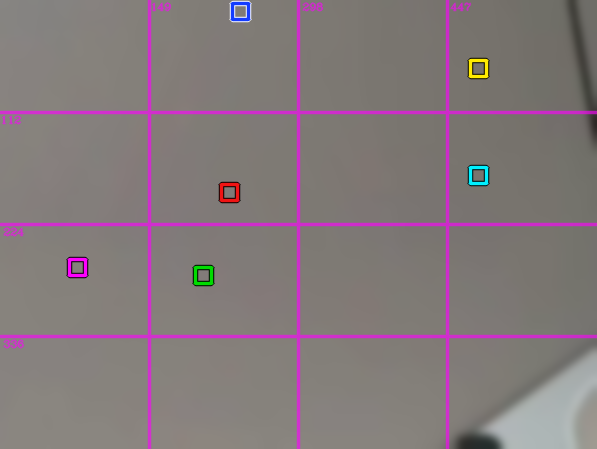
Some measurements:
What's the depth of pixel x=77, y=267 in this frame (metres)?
That's 0.332 m.
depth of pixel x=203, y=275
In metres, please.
Approximately 0.364 m.
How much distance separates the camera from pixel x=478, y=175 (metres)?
Maybe 0.442 m.
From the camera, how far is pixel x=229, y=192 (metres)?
0.365 m or so.
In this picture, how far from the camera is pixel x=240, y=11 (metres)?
Pixel x=240, y=11 sits about 0.355 m away.
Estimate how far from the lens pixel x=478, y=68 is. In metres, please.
Roughly 0.432 m from the viewpoint.
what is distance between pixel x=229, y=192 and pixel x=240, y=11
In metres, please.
My estimate is 0.076 m.
